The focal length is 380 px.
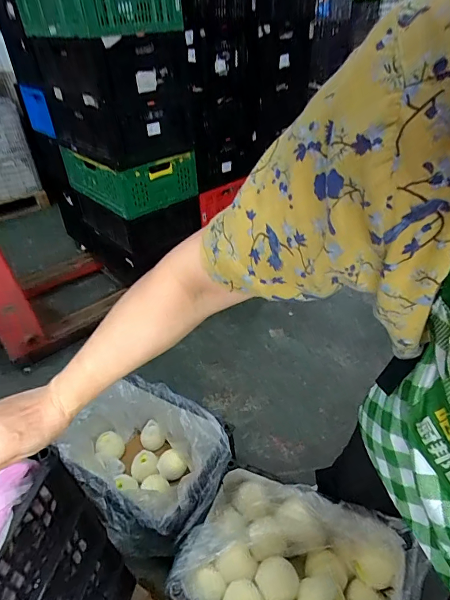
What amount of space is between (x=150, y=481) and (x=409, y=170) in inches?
47.51

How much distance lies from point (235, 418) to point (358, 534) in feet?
2.059

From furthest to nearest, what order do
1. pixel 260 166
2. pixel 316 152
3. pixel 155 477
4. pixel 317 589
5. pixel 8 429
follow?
pixel 155 477 > pixel 317 589 > pixel 8 429 > pixel 260 166 > pixel 316 152

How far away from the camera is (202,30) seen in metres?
1.403

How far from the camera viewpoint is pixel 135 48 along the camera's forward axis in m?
1.311

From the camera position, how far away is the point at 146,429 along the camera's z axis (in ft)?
4.346

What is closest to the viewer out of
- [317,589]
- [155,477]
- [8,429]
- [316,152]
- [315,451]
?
[316,152]

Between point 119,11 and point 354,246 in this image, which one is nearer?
point 354,246

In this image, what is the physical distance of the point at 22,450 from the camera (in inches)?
15.79

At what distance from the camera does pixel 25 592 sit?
54.3cm

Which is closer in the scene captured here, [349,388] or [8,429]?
[8,429]

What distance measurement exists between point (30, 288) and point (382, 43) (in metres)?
2.180

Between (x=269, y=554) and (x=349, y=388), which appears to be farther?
(x=349, y=388)

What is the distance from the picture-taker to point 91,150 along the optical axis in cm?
161.4

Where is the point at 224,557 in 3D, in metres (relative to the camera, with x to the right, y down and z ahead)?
(-0.001, 0.604, 0.881)

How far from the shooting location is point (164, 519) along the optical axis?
929 millimetres

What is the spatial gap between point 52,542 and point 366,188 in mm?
695

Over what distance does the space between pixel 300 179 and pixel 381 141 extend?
0.063 m

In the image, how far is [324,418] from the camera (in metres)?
1.455

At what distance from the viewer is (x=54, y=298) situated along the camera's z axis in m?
2.137

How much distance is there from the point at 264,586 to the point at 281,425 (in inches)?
23.98

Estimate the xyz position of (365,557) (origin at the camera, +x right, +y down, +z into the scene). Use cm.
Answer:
(33.9, 61.9, 90.4)

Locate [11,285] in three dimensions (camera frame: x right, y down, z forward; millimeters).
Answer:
(-920, -63, 1614)
